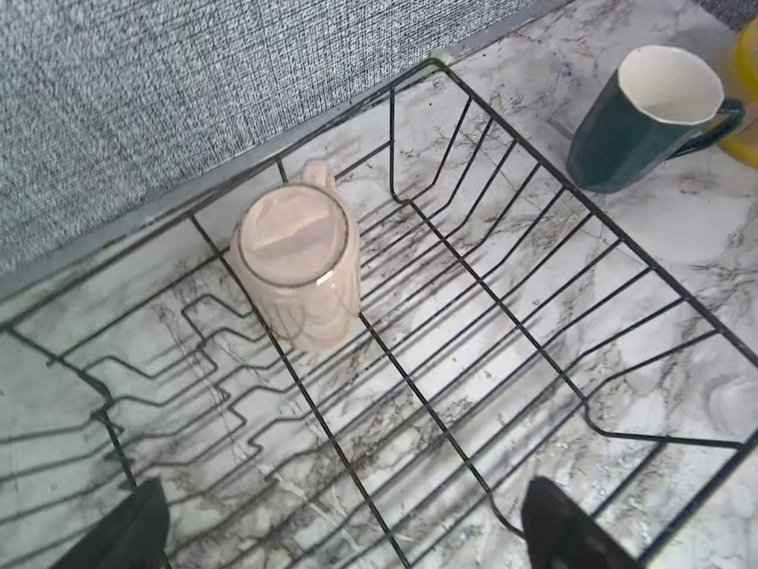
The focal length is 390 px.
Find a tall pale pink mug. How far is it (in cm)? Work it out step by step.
Pixel: (297, 264)
Edge pixels: (252, 300), (358, 233)
Size in the image = sqrt((358 - 252)^2 + (300 - 233)^2) = 125 px
Actual size ≈ 7.8 cm
Distance from the camera = focal length * actual size / size in the image = 390 * 7.8 / 125 = 24.3 cm
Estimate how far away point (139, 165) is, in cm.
40.9
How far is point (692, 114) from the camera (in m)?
0.315
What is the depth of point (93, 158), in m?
0.380
